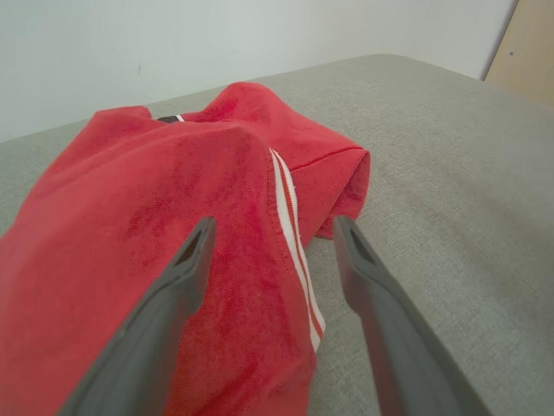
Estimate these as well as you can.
Prompt: What's the camera depth reading for the point at 156,69, in centimetres? Just the number.
Response: 49.7

Prompt: camera to the point at 202,166 distance pls
Answer in centimetres. Just the number.
Response: 13.0

Prompt: Looking at this photo, what's the depth of the point at 411,42, in centimetres? Just the number.
Response: 83.8

Prompt: Depth to the point at 515,121, please. Answer in centimetres. Just the number.
Response: 35.3

Prompt: Of the two, the point at 353,387 and the point at 169,43, which one is farther back?
Response: point at 169,43

Prompt: I need to know: is the point at 342,233 over 6cm from the camera? Yes or no?
Response: yes

